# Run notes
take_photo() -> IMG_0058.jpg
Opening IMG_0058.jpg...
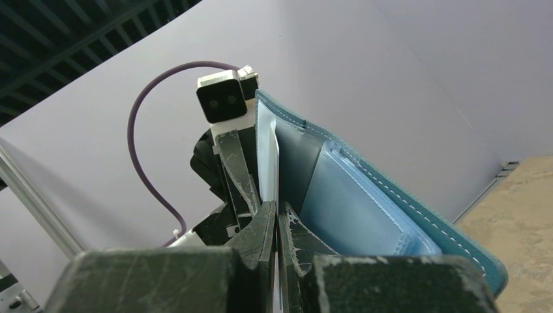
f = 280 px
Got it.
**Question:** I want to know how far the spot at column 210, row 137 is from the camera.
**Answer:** ~0.337 meters

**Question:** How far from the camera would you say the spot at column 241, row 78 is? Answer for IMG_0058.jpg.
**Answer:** ~0.270 meters

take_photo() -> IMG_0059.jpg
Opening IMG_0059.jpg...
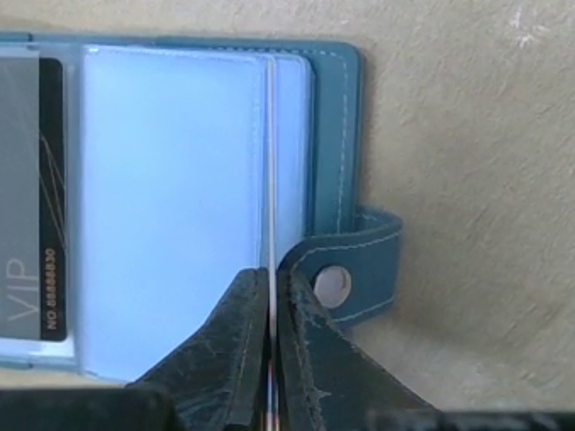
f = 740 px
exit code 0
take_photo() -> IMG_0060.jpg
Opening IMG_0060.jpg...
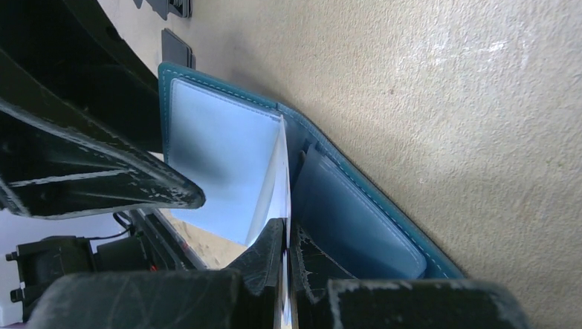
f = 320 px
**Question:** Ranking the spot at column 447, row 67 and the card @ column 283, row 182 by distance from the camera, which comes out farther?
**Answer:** The card @ column 283, row 182

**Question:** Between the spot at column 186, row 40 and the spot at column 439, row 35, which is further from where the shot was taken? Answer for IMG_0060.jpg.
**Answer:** The spot at column 186, row 40

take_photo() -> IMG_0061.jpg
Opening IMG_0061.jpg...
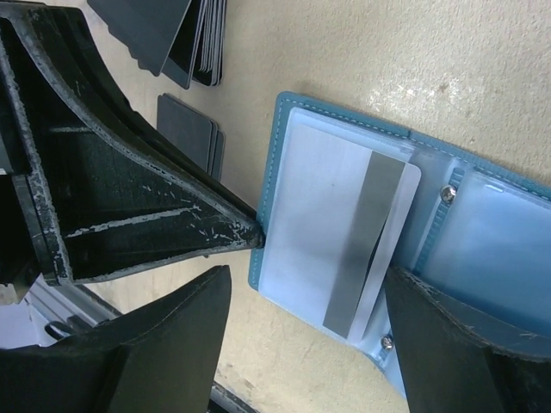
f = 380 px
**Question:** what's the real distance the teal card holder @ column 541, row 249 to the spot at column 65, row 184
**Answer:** ~0.166 meters

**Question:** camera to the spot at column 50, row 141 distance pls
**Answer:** ~0.137 meters

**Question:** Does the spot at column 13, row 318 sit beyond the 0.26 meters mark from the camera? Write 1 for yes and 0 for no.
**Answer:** 1

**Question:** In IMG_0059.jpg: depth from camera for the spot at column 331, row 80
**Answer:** ~0.186 meters

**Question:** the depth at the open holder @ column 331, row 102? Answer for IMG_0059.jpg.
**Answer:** ~0.187 meters

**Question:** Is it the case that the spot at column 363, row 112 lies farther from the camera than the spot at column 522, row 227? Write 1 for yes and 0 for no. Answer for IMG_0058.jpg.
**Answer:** 1

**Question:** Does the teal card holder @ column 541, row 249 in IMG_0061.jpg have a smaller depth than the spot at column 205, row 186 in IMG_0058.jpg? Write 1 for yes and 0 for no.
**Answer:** 1

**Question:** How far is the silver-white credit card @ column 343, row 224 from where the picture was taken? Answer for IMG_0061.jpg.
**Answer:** ~0.147 meters

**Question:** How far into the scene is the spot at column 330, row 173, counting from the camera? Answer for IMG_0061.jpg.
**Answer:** ~0.145 meters

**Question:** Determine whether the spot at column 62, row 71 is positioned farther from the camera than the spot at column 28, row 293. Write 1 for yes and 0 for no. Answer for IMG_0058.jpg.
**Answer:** 1

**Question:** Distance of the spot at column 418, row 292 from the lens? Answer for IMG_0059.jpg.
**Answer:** ~0.193 meters

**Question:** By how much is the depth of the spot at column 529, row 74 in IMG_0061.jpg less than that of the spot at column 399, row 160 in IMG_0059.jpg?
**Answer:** 0.085 meters

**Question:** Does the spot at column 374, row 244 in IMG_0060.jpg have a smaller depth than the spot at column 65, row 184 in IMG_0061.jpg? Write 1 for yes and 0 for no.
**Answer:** 1

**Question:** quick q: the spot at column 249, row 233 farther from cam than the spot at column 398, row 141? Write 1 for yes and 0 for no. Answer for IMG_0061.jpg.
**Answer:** 1

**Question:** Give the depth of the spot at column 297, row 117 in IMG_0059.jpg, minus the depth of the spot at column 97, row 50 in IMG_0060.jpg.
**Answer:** 0.035 meters

